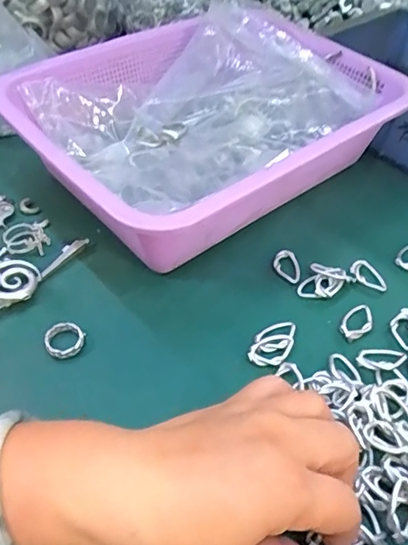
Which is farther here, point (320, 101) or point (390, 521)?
point (320, 101)

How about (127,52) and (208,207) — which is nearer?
(208,207)

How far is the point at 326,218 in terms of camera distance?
422 millimetres

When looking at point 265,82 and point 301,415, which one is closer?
point 301,415

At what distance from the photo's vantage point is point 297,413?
0.767ft

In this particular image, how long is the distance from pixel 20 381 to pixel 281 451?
0.597 feet

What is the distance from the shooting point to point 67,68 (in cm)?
41.3

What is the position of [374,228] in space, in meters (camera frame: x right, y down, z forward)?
(0.142, -0.037, 0.417)

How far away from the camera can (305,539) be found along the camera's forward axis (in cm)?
24.6

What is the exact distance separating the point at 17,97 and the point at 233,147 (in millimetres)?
171

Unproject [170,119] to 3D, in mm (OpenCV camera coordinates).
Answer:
(-29, -136, 443)

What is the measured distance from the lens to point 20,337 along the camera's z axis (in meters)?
0.32

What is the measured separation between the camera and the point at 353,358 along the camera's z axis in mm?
330

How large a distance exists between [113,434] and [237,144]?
26.2 centimetres

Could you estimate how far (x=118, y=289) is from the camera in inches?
14.27

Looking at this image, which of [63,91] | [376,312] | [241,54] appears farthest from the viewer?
[241,54]

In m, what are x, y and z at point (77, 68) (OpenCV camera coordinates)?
(-0.106, -0.171, 0.419)

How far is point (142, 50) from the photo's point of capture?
46.0 centimetres

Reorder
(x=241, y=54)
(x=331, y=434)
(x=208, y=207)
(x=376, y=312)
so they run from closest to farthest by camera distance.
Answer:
(x=331, y=434) → (x=208, y=207) → (x=376, y=312) → (x=241, y=54)

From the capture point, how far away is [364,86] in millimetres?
440

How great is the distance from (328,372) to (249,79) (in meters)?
0.27

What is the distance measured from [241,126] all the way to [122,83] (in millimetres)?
123

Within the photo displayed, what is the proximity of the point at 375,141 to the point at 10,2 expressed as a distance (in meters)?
0.37
